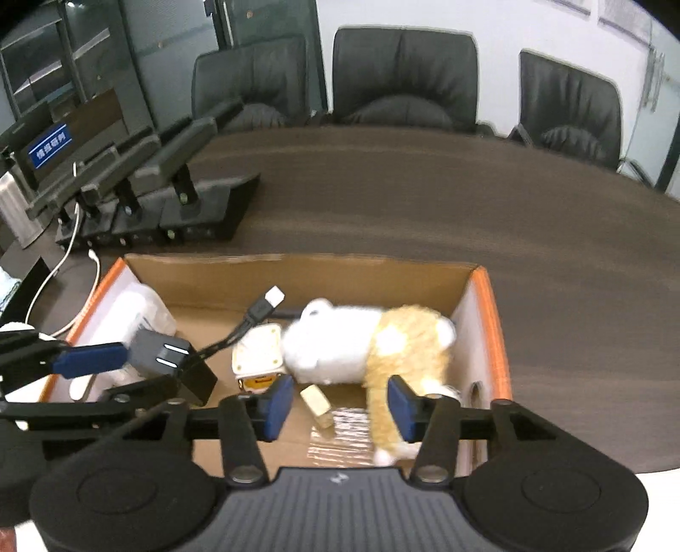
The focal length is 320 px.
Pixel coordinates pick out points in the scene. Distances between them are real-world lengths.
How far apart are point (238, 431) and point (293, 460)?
0.15m

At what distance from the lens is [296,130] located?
22.09 inches

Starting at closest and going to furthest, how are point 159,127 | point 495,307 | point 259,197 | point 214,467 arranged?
point 214,467 → point 495,307 → point 259,197 → point 159,127

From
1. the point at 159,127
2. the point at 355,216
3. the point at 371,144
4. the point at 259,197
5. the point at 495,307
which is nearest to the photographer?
the point at 495,307

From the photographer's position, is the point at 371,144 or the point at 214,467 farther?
the point at 371,144

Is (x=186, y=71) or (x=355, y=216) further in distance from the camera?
(x=186, y=71)

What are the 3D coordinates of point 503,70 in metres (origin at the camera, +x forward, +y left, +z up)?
(0.917, -0.685, 0.996)

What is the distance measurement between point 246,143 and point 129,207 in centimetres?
30.6

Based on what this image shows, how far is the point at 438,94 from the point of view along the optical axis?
80.8 cm

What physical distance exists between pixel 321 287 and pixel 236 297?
3.21 inches

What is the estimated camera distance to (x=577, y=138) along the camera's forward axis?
0.81 meters

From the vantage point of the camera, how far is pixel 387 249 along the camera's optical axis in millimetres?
326

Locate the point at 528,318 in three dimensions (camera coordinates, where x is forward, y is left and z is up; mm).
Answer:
(258, -175, -11)

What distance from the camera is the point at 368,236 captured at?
341mm

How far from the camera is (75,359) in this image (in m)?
0.13

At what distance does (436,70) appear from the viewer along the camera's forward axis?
0.76 m

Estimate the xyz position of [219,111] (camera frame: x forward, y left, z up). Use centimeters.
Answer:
(34.9, 16.7, 26.8)

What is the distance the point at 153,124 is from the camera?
2589 mm

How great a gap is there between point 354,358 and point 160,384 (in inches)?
4.71

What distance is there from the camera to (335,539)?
0.04 metres

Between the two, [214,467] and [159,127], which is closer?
[214,467]

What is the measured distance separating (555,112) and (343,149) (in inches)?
37.47

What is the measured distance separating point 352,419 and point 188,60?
10.652 feet
